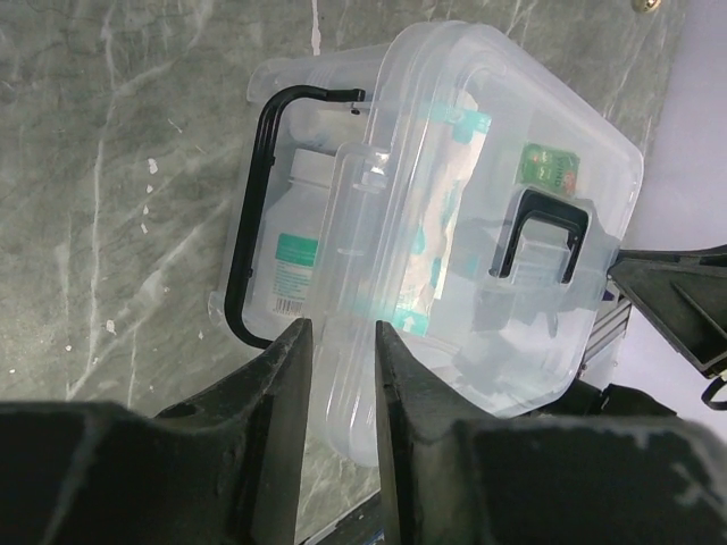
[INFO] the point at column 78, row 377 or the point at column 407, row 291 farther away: The point at column 78, row 377.
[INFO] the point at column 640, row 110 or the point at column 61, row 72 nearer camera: The point at column 61, row 72.
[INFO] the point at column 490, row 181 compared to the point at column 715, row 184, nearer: The point at column 490, row 181.
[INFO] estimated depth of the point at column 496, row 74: 0.164 m.
